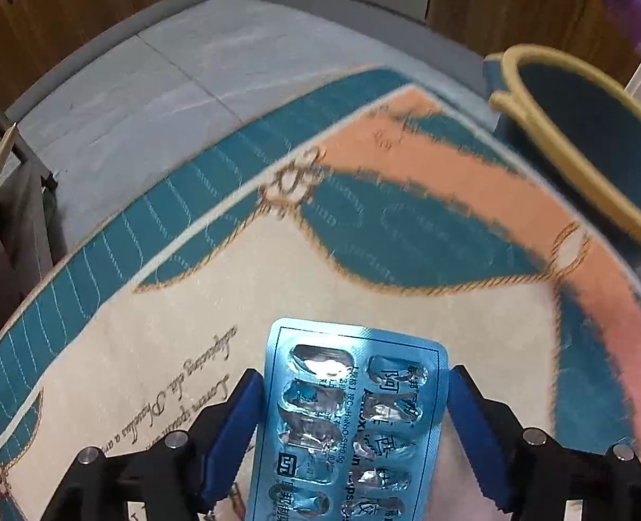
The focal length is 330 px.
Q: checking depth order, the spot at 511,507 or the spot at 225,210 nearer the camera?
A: Should be the spot at 511,507.
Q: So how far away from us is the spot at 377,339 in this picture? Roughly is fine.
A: 11 cm, roughly.
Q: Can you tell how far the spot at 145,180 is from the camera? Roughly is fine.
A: It's about 53 cm away.
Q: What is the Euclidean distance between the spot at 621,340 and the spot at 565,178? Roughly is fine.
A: Around 11 cm, point to point.
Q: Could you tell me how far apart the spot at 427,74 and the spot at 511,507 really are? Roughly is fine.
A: About 78 cm.
